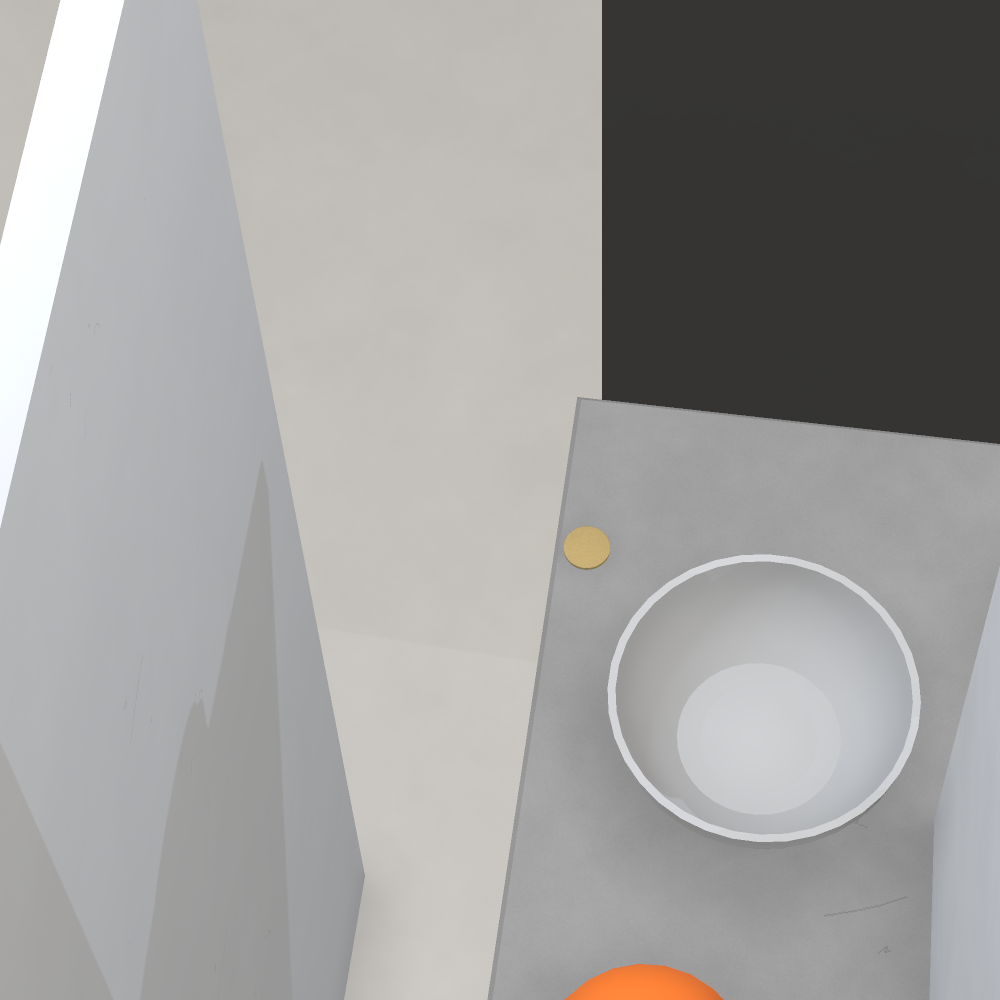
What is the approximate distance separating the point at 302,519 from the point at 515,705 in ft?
0.61

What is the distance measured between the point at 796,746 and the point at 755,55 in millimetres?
309

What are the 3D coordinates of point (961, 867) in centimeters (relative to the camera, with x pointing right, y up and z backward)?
(15.8, -12.6, -109.5)

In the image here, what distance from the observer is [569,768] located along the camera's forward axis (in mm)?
1241

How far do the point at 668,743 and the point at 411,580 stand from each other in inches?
30.48

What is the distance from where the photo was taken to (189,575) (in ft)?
4.03

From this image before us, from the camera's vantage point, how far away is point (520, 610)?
6.522 ft

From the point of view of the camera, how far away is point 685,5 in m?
1.33

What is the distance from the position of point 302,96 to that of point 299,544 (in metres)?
0.73

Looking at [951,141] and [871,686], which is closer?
[871,686]

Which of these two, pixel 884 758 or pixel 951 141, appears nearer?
pixel 884 758

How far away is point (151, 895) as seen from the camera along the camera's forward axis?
1.23 m

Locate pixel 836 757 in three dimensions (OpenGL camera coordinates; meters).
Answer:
(0.130, -0.099, -1.234)

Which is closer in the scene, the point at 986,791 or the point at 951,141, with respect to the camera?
the point at 986,791

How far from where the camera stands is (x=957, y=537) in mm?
1280

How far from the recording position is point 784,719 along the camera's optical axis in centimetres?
124.3

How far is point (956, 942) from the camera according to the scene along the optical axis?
43.13 inches

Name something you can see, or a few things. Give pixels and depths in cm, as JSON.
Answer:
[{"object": "coin", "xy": [586, 547], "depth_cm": 128.1}]
